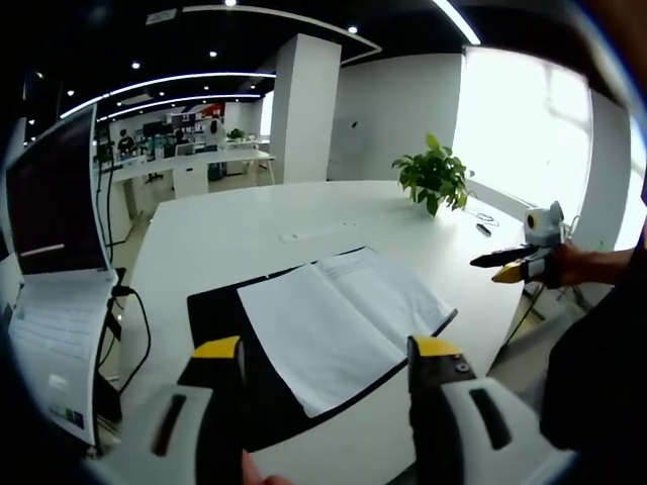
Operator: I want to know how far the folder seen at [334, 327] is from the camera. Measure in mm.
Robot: 347 mm
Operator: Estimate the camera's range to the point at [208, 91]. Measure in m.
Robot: 4.724 m
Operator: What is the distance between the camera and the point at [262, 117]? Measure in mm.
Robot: 5978 mm
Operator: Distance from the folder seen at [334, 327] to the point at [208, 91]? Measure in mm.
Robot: 7595 mm
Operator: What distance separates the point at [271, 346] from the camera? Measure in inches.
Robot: 12.0 in
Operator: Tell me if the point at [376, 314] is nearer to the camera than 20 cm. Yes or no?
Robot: No
